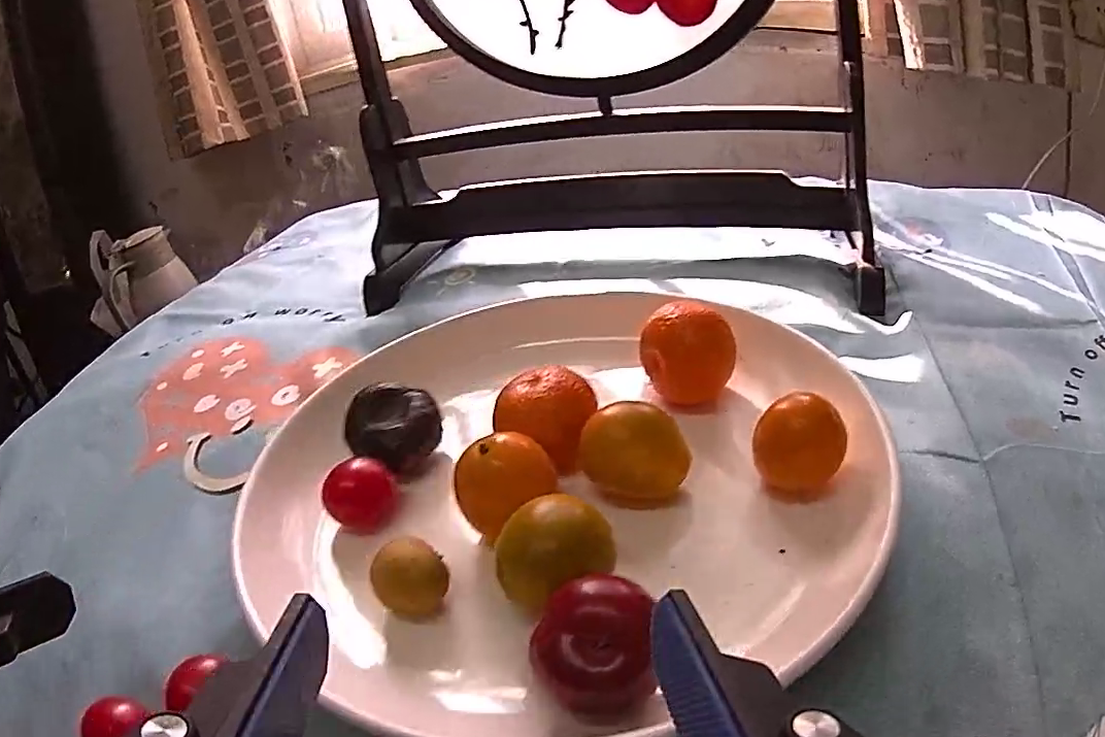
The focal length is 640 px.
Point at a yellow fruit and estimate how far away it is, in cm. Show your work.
Location: (556, 540)
Endpoints: (498, 577), (604, 516)
Size in the image = sqrt((604 - 498)^2 + (577 - 516)^2) = 122 px
Physical size ≈ 3.8 cm
Distance from the camera = focal length * physical size / size in the image = 640 * 3.8 / 122 = 19.9 cm
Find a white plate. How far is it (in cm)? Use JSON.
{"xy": [779, 577], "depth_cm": 19.6}
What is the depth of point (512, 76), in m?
0.401
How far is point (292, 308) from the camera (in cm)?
48.0
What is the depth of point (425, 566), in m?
0.207
